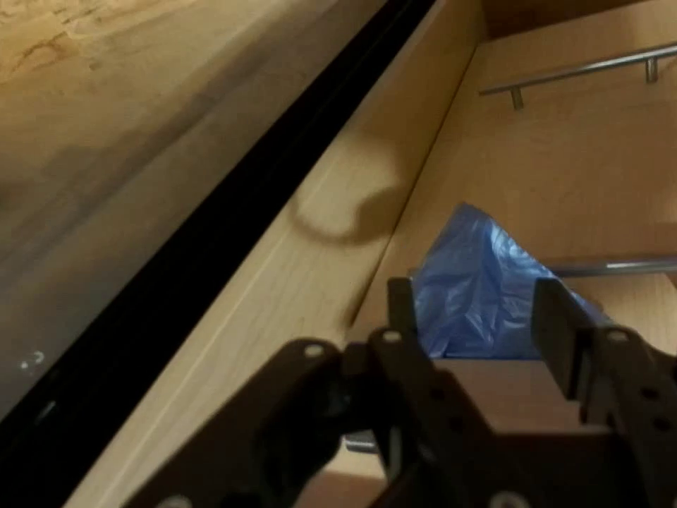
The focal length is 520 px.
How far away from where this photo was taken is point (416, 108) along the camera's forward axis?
513mm

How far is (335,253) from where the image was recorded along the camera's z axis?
1.172 feet

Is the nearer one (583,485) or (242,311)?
(583,485)

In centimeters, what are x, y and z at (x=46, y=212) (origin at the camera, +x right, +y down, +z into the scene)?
(-14.0, -2.0, 26.0)

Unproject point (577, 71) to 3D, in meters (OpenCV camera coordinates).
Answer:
(0.242, -0.184, 0.507)

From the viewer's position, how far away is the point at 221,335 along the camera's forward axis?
0.859ft

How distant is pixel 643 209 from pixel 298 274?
25.1cm

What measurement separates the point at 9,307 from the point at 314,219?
173 mm

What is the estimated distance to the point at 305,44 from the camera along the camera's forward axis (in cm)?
44.7

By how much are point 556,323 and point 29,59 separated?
1417 millimetres

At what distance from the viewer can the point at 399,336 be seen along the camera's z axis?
4.96 inches

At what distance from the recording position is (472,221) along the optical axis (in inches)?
11.33

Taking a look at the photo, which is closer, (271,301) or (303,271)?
(271,301)

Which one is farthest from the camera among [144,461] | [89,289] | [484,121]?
[484,121]

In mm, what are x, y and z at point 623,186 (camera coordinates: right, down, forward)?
(220, -52, 385)

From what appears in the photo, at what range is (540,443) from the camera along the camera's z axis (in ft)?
0.297

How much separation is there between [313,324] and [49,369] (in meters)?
0.142

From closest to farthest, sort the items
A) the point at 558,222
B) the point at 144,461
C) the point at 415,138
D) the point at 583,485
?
the point at 583,485 → the point at 144,461 → the point at 558,222 → the point at 415,138

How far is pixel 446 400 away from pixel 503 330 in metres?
0.195

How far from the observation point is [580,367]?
0.129 m

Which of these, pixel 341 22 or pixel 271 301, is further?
pixel 341 22

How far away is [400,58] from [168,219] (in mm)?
325

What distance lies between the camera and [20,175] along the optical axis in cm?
28.9
